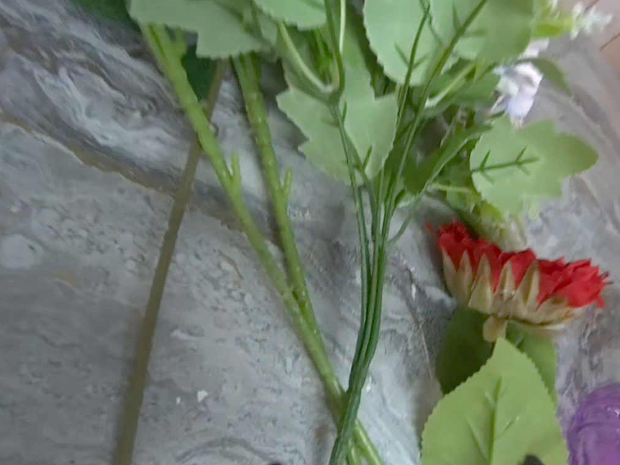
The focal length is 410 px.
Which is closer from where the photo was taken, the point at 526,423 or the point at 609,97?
the point at 526,423

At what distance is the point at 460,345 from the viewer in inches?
8.42

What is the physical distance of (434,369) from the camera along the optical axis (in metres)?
0.208

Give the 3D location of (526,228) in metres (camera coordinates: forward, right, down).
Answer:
(0.278, 0.160, -0.003)

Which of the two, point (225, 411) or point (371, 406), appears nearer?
point (225, 411)

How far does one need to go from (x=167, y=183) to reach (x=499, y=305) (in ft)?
0.498

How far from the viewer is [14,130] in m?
0.162

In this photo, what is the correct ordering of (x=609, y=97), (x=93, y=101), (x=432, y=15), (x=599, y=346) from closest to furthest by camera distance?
(x=432, y=15), (x=93, y=101), (x=599, y=346), (x=609, y=97)

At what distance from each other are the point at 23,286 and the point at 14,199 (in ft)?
0.086

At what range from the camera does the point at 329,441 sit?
0.573 feet

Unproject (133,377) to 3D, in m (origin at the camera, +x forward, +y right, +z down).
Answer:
(0.153, -0.056, 0.046)

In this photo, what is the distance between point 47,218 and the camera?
0.517 feet

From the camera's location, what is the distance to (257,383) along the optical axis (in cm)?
16.9

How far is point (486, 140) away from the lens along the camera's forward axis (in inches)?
8.00

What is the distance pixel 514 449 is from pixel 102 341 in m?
0.175

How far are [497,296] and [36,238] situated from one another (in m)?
0.178

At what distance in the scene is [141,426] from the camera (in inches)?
5.92

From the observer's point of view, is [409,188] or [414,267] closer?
[409,188]

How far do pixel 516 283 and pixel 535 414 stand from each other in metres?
0.058

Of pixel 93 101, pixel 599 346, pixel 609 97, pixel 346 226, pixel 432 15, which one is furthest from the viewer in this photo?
pixel 609 97

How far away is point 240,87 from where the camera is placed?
0.671 ft

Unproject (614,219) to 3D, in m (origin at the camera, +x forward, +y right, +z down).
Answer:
(0.349, 0.295, -0.012)

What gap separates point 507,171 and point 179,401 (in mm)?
175
